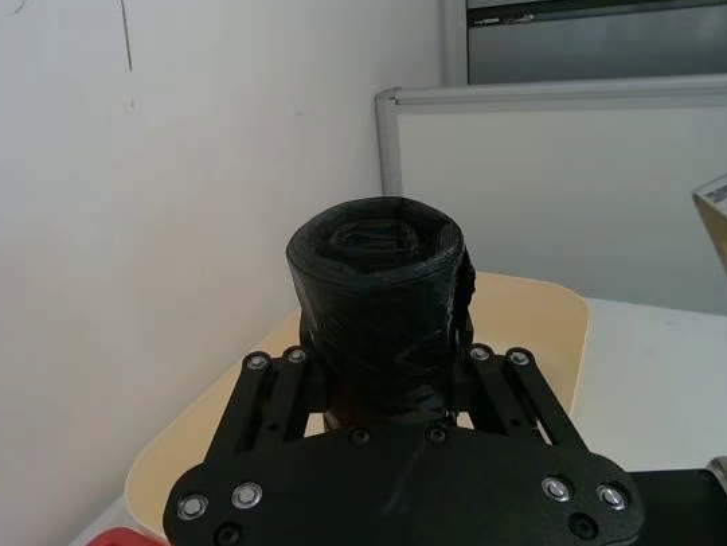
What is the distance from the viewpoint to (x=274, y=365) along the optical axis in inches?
6.14

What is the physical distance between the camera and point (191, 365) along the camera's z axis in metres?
0.521

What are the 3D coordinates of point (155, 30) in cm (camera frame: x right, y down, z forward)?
(-16.0, -18.6, 40.3)

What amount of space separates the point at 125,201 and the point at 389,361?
13.65 inches

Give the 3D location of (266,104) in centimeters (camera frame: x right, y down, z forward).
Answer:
(-9.9, -17.3, 54.3)

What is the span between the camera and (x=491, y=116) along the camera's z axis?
2.350 feet

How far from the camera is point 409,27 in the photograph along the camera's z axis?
81.4 centimetres

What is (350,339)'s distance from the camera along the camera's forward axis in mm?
145

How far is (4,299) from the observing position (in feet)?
1.145

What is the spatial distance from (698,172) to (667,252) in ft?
0.364

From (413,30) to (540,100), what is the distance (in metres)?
0.270

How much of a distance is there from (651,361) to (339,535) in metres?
0.569

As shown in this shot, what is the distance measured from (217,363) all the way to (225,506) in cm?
46.9

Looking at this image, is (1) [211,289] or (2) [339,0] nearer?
(1) [211,289]

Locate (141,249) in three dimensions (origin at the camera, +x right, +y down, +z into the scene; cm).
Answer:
(-18.6, -2.0, 44.4)

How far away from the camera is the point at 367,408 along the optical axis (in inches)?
6.07

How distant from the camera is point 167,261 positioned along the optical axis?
47.0 centimetres

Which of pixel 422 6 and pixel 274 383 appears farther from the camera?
pixel 422 6

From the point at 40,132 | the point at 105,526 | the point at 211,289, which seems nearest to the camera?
the point at 40,132

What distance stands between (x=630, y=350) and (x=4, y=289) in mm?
593

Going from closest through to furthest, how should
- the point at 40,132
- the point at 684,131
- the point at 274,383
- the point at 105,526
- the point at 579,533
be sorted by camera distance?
the point at 579,533 < the point at 274,383 < the point at 40,132 < the point at 105,526 < the point at 684,131

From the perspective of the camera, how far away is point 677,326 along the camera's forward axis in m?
0.627

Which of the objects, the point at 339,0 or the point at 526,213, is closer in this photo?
the point at 339,0
